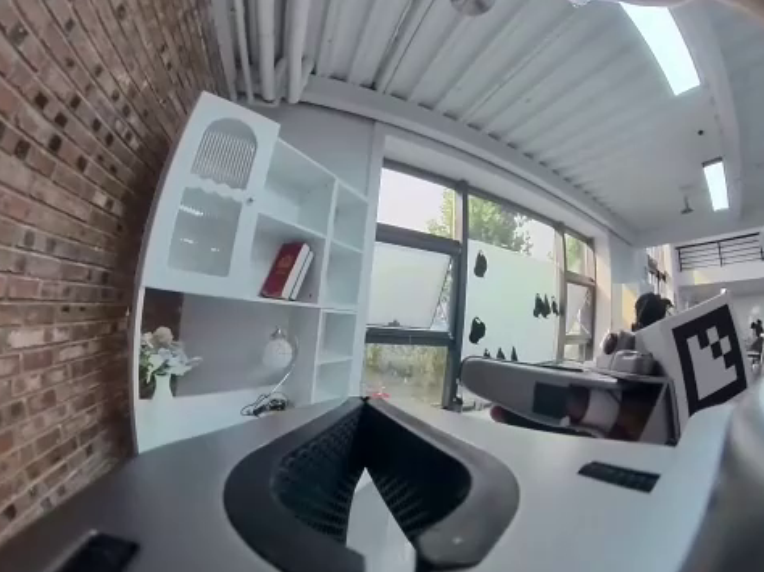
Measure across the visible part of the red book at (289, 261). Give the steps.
Physical size ≈ 27.9 cm
Edge pixels: (273, 297), (299, 241)
Size in the image = √((299 − 273)² + (297 − 241)²) = 62 px
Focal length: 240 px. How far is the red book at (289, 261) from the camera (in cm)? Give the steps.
Depth = focal length × physical size / size in the image = 240 × 27.9 / 62 = 108.0 cm
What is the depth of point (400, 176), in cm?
219.3
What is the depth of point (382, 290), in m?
2.099
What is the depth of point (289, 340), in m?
1.187
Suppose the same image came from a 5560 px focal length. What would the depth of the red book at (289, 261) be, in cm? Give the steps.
Depth = focal length × physical size / size in the image = 5560 × 27.9 / 62 = 2502.0 cm
